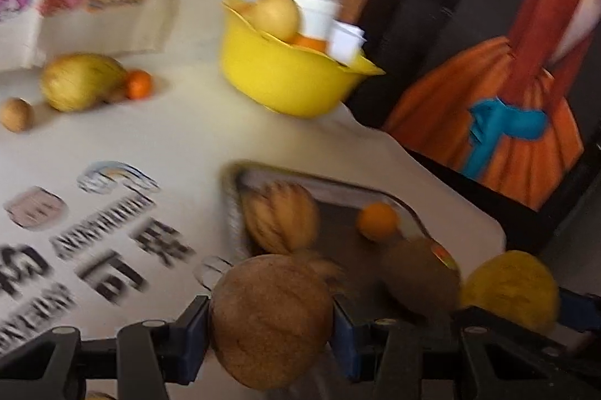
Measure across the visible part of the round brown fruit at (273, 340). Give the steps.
Real size ≈ 4.7 cm
Edge pixels: (273, 254), (273, 389)
Size in the image = 389 - 254 = 135 px
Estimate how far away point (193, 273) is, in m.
0.248
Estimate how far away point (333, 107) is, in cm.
50.6
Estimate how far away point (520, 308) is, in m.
0.157
